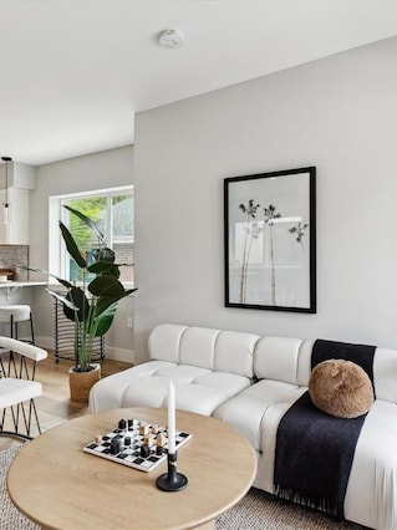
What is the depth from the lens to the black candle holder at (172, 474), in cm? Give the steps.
Opposite edges: (172, 451), (172, 492)
True span across the view ≈ 13.7 cm
Span in the image = 492 - 451 = 41 px
Focal length ≈ 420 px
Depth = focal length × true span / span in the image = 420 × 13.7 / 41 = 140.3 cm
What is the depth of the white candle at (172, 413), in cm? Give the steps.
Opposite edges: (170, 381), (172, 454)
True span across the view ≈ 23.2 cm
Span in the image = √((172 - 170)² + (454 - 381)²) = 73 px
Depth = focal length × true span / span in the image = 420 × 23.2 / 73 = 133.5 cm
